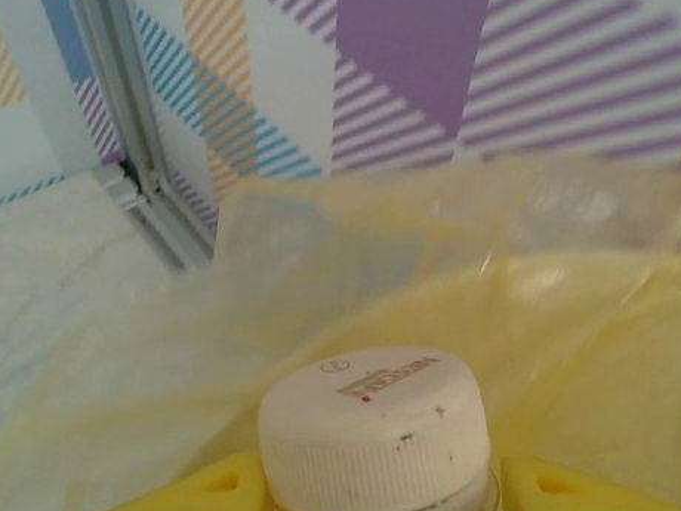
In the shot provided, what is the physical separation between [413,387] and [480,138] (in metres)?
0.19

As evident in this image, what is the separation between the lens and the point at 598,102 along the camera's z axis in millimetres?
192

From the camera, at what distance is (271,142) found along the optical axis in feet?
1.35

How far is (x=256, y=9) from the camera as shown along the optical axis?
0.34 m

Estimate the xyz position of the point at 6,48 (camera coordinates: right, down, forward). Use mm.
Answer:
(-274, -171, 501)

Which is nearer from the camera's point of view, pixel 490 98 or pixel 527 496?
pixel 527 496

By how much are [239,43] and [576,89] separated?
0.25 meters

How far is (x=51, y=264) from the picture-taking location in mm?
520

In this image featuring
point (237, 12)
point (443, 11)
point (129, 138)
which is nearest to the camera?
point (443, 11)

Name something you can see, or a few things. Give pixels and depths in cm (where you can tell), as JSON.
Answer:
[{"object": "white-capped bottle", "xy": [373, 436], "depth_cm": 6.9}, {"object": "pale-yellow bin", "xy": [658, 341]}]

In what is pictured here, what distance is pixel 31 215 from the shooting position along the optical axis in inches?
21.89

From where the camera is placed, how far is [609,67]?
0.18 metres

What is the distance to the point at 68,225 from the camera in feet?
1.80

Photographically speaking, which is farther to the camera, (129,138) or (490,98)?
(129,138)

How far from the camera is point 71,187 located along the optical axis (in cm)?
58.1

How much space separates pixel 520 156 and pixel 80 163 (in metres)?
0.51

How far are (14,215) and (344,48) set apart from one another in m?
0.41

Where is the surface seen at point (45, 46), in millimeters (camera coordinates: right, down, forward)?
(-252, -179, 519)
